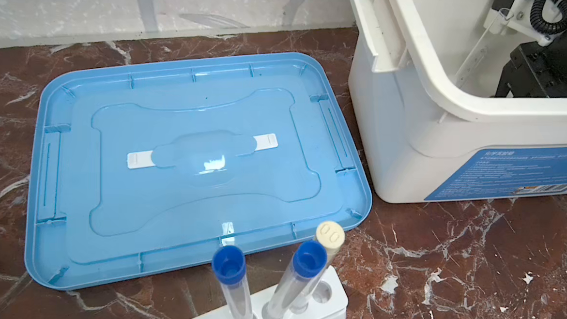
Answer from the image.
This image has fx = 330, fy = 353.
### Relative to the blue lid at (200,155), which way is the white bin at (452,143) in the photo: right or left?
Right

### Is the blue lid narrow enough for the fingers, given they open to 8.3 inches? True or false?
False

